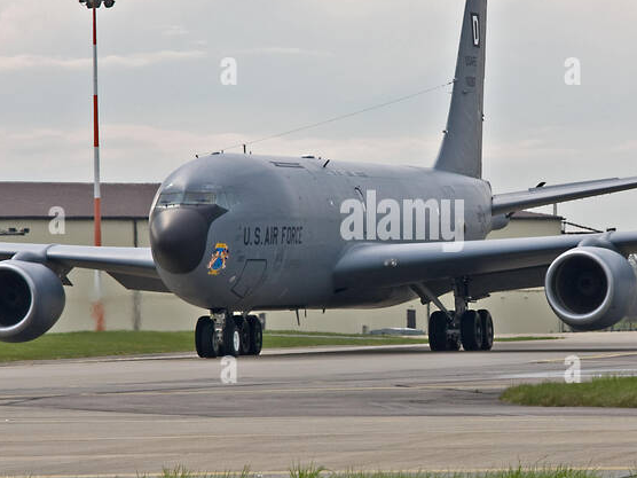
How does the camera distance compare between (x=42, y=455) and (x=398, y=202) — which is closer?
(x=42, y=455)

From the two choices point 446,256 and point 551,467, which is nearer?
point 551,467

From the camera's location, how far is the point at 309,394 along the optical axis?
28.4m

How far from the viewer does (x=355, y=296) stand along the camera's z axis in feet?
159

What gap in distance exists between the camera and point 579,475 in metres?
14.6

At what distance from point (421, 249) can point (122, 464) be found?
98.1 feet

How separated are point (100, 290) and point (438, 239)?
2386 cm

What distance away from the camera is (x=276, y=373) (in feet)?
118

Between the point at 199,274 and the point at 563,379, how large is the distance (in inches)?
596

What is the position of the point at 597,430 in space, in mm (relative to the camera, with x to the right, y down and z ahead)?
(3413, 2341, 20214)

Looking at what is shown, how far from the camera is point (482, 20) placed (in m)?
59.7

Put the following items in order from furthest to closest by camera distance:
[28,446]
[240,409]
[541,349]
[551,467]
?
[541,349] → [240,409] → [28,446] → [551,467]

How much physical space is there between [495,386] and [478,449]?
11765 mm

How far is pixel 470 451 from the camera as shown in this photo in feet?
58.9

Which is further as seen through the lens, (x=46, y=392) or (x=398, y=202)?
(x=398, y=202)

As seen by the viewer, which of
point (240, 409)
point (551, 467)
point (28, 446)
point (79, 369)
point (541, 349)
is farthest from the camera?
point (541, 349)

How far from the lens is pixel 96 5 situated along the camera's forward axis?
222 feet

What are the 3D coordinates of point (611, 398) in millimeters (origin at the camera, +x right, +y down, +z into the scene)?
(4469, 2432, 25229)

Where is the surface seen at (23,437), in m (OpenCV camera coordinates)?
(-3.67, 2.47, 20.94)

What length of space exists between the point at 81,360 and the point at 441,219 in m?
12.1

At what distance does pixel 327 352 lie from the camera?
168 feet

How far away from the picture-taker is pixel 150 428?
22137mm

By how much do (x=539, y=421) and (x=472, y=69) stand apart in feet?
125
